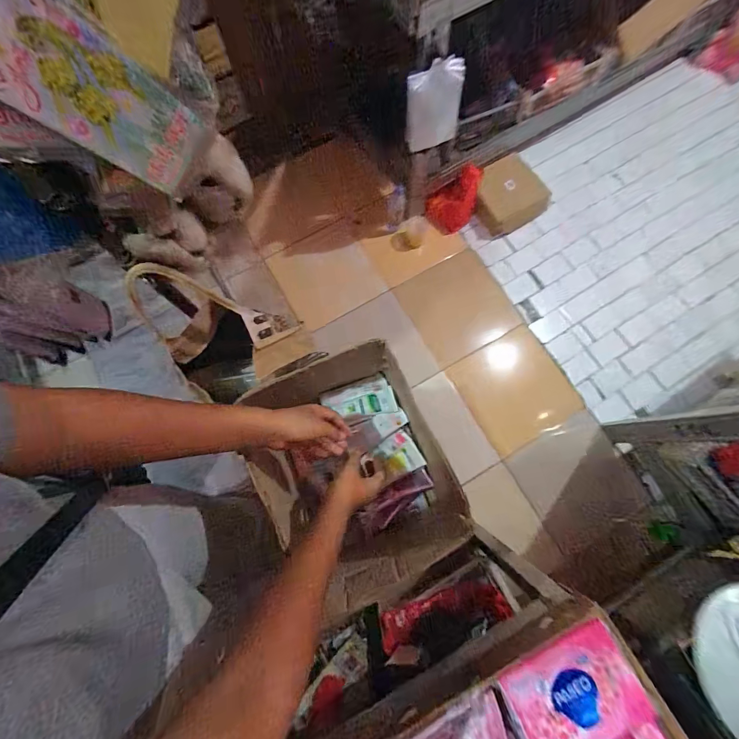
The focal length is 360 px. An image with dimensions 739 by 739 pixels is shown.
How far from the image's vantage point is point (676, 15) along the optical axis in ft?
5.016

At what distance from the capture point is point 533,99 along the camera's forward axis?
1485mm

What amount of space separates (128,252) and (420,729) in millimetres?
745

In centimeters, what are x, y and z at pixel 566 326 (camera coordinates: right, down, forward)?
(79.7, -17.2, 145.1)

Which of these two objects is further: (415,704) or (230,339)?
(230,339)

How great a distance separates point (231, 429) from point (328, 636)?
80.7cm

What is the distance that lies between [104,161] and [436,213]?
134.5cm

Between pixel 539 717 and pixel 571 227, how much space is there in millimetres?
1656

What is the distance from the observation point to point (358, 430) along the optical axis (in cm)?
79.3

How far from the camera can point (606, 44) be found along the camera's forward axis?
1471 mm

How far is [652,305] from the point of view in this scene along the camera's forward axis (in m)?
1.462

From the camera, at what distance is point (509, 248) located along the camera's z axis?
153.1 cm

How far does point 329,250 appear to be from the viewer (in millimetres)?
1535

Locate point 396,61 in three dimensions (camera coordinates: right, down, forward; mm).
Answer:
(67, -782, 912)

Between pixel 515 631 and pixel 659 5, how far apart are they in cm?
234.4

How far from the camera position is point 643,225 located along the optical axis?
1.524m

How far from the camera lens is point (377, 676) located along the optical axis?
32.58 inches

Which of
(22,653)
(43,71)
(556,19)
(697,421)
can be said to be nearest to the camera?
(22,653)

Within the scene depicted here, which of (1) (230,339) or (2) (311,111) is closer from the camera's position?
(1) (230,339)

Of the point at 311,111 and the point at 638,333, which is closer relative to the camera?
the point at 311,111

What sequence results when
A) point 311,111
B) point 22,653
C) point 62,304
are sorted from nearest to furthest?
point 22,653
point 62,304
point 311,111

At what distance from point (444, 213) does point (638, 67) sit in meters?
1.290

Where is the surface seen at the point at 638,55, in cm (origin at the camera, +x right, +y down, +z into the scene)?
(125.9, -146.9, 167.8)
